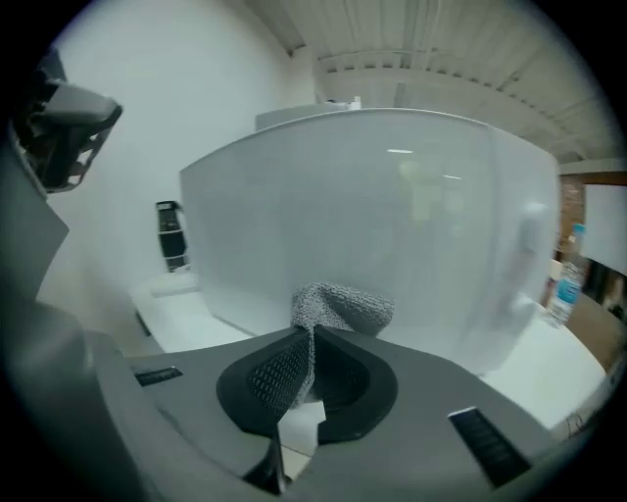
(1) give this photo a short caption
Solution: gripper holding a grey cloth
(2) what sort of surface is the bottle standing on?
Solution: a white tabletop
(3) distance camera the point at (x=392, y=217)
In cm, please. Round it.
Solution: Approx. 10 centimetres
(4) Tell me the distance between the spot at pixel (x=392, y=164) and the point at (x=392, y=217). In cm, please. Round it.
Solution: Approx. 4 centimetres
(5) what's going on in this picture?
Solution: a gripper is holding a grey textured cloth in front of a big glossy white appliance or box, with a plastic water bottle off to the right.
